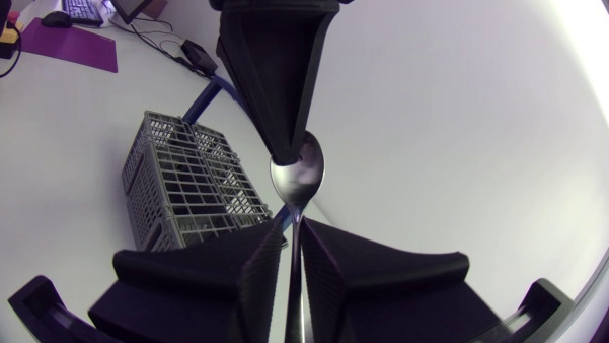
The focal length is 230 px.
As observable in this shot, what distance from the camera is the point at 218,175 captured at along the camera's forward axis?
11.01 inches

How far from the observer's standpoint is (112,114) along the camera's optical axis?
12.96 inches

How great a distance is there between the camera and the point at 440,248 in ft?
2.01

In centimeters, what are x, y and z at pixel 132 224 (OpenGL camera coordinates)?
(-21.6, -7.0, -22.6)

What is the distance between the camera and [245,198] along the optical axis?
0.29m

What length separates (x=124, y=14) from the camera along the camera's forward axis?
1.592 ft

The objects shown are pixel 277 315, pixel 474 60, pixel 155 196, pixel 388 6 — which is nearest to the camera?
pixel 155 196

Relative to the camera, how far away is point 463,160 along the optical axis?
58.9cm

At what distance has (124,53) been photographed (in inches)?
19.20

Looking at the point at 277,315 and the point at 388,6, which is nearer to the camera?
the point at 277,315

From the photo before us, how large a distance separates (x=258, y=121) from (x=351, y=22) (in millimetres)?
847

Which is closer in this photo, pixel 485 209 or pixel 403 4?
pixel 485 209

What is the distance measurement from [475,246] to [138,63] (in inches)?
47.69

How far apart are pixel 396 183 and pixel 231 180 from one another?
0.55 m

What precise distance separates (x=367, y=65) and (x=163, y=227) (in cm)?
75.9

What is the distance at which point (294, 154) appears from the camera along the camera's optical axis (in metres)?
0.12

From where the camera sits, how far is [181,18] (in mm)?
1221

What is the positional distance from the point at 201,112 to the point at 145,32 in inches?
34.97

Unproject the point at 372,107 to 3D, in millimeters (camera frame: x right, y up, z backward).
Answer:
(223, 208, -711)

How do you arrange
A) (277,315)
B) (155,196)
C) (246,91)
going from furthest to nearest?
(277,315) > (155,196) > (246,91)

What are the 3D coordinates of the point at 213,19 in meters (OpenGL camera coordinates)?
(-0.528, 0.887, -1.062)

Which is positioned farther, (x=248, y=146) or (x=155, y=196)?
(x=248, y=146)
